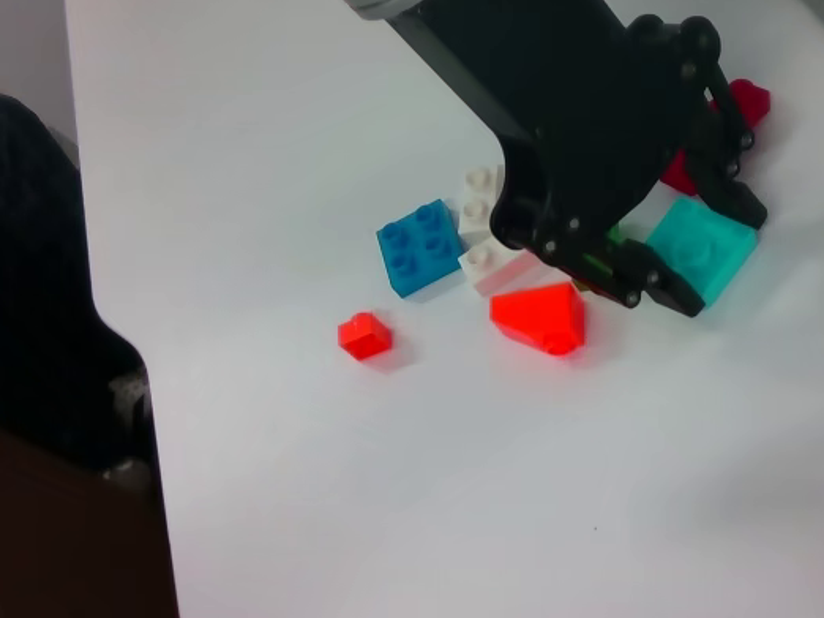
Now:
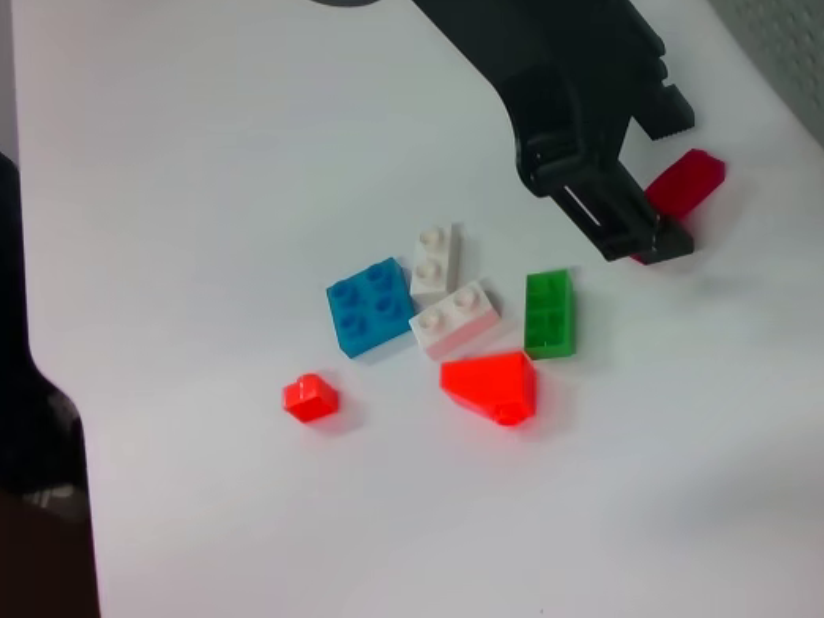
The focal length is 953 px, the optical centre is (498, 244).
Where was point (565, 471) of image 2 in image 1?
[616, 397]
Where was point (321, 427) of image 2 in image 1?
[376, 364]
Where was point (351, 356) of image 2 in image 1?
[402, 295]
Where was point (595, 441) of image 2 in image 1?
[644, 367]
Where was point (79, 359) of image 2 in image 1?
[142, 309]
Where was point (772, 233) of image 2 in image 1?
[818, 158]
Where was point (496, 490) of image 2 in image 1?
[548, 417]
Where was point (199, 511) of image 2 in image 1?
[262, 446]
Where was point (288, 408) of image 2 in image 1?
[343, 345]
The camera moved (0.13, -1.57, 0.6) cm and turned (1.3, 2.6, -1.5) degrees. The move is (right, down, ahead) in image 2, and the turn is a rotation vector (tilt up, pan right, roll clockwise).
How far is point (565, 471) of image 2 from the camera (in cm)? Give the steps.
In image 1: (616, 397)
Lens distortion: small
Without the rotation = (616, 397) rotated by (-1.3, -2.6, 1.5) degrees = (568, 421)
Shift in y = 421 - 471 = -50 px
Pixels from centre = 421 - 244 = 177 px
Depth = (focal length * move down - pixels from centre * move ahead) / shift = (953 * (-1.57) - 177 * 0.6) / (-50) = (-1496.21 - 106.2) / (-50) = -1602.41 / (-50) = 32.0 cm
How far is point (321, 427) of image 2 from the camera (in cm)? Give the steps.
In image 1: (376, 364)
Lens distortion: small
Without the rotation = (376, 364) rotated by (-1.3, -2.6, 1.5) degrees = (328, 383)
Shift in y = 383 - 427 = -44 px
Pixels from centre = 383 - 244 = 139 px
Depth = (focal length * move down - pixels from centre * move ahead) / shift = (953 * (-1.57) - 139 * 0.6) / (-44) = (-1496.21 - 83.4) / (-44) = -1579.61 / (-44) = 35.9 cm
